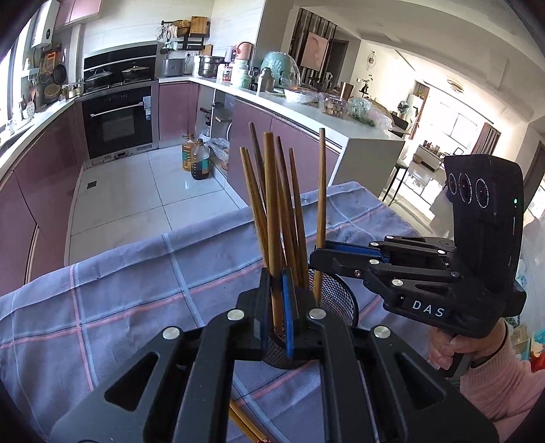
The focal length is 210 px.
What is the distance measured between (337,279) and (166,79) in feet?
7.246

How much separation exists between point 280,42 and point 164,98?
3.988 feet

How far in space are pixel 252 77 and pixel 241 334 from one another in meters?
1.464

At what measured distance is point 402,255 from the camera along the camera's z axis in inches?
5.74

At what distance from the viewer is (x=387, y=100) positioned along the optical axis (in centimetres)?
417.9

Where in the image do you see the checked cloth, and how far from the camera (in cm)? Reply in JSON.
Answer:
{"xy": [119, 296], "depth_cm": 19.8}

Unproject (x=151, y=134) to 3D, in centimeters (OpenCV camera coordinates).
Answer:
(-128.1, -88.9, 177.5)

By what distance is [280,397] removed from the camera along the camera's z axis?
0.165 m

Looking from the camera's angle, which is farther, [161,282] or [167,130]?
[167,130]

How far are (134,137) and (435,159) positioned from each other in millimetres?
5126

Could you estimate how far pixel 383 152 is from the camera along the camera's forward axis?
824 millimetres

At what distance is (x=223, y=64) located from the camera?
1393 millimetres

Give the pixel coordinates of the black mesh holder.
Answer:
(340,303)

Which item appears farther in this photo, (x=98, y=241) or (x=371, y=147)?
(x=98, y=241)

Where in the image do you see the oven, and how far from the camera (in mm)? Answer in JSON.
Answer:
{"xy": [119, 119], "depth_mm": 1432}

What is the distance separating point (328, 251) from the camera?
0.149m

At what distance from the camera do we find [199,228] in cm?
30.6

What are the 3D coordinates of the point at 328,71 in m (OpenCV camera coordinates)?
(1.015, -2.815, 3.140)

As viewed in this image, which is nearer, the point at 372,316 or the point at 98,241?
the point at 372,316

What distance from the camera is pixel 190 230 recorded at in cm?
29.8
